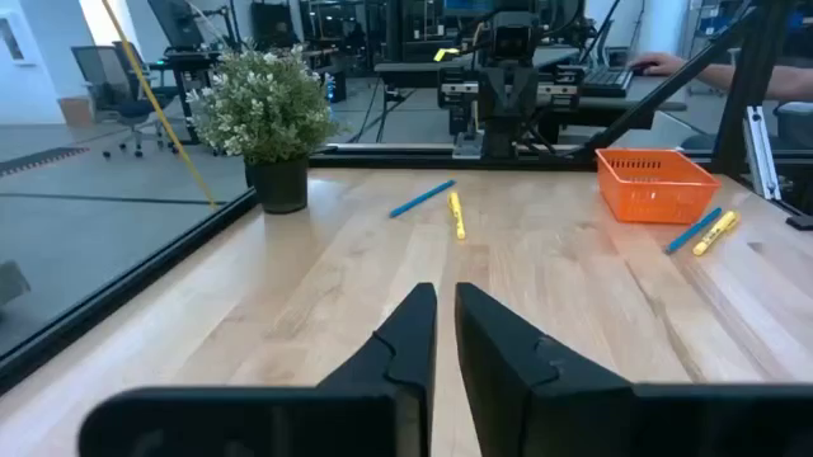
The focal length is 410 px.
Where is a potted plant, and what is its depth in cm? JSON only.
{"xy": [261, 119], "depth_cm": 47.9}
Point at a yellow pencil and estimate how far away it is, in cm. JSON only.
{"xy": [455, 207], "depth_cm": 56.7}
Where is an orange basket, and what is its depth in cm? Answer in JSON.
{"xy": [658, 189], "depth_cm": 48.0}
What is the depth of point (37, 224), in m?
2.772
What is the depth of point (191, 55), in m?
3.751
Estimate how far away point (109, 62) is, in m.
3.857
